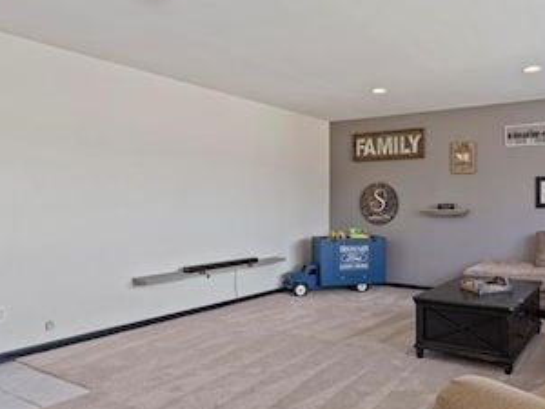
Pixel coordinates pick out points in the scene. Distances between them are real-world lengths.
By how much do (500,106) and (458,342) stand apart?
3.36 meters

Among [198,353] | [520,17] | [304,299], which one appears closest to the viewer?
[520,17]

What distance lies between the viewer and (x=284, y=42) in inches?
143

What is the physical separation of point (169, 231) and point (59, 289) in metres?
1.11

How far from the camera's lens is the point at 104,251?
14.6 feet

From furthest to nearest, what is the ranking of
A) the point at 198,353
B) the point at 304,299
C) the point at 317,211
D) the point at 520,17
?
the point at 317,211, the point at 304,299, the point at 198,353, the point at 520,17

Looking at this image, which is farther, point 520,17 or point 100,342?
point 100,342

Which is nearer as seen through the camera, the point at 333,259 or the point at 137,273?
the point at 137,273

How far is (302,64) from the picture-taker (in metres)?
4.18

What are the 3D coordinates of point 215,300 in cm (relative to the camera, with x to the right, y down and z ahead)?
(-56, 104, 535)

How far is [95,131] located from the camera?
14.4 feet

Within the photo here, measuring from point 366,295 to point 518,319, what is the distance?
8.64 ft

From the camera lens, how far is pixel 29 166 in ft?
13.1

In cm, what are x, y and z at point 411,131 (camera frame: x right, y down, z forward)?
(186, -96, 609)

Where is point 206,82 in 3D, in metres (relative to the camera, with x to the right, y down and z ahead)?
(-0.60, -1.21, 4.99)

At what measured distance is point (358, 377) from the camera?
3043 millimetres

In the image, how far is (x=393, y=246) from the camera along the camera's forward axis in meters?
6.25

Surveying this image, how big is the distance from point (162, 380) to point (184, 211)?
2.14 metres

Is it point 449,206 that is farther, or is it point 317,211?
point 317,211

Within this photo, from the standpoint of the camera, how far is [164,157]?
4873 millimetres

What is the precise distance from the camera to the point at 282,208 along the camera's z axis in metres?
6.20

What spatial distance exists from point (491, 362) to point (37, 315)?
11.2ft

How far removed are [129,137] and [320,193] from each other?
2954mm
